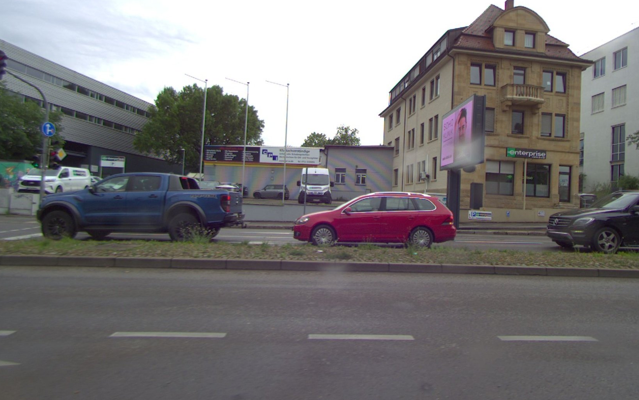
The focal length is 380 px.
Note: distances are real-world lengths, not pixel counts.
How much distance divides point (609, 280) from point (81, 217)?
1193cm

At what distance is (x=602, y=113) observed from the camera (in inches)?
1404

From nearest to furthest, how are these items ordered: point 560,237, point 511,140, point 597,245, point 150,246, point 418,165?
point 150,246, point 597,245, point 560,237, point 511,140, point 418,165

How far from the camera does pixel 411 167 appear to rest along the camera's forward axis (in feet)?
116

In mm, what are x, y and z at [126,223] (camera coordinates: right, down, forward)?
(-5049, 595, 10345)

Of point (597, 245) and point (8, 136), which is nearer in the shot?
point (597, 245)

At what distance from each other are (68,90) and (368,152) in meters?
43.2

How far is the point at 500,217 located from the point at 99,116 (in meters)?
60.5

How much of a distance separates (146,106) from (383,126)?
3888cm

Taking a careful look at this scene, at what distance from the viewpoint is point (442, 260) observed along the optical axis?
7380mm

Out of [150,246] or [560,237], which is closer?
[150,246]

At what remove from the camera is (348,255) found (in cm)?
747

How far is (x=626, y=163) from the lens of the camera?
32.9 metres

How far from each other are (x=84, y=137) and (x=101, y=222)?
56529 mm

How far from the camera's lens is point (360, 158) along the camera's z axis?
43001mm

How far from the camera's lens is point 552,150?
90.3 feet

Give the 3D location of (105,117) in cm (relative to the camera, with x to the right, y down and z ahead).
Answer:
(-3378, -1257, 6215)

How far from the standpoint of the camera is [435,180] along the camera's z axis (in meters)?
29.4

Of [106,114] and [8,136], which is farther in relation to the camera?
[106,114]

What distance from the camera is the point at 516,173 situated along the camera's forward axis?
1074 inches

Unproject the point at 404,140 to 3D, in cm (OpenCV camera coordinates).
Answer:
(854, -574, 3776)

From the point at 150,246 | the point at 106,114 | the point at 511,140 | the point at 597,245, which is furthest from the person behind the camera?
the point at 106,114

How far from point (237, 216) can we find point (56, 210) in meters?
4.51
